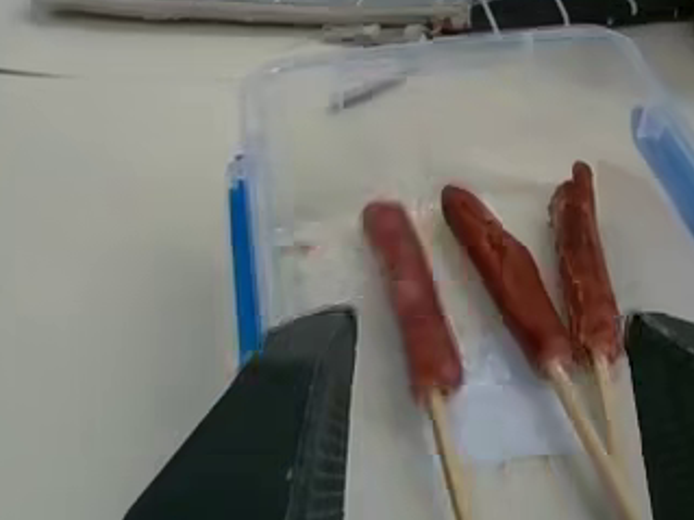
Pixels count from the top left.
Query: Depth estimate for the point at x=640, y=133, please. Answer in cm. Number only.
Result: 29
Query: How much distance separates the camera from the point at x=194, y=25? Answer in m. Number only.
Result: 0.44
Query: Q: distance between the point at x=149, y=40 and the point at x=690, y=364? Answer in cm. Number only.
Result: 39
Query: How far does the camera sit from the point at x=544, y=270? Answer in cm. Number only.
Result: 29
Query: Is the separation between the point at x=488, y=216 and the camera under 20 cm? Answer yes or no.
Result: no
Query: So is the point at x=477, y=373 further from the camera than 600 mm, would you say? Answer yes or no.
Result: no
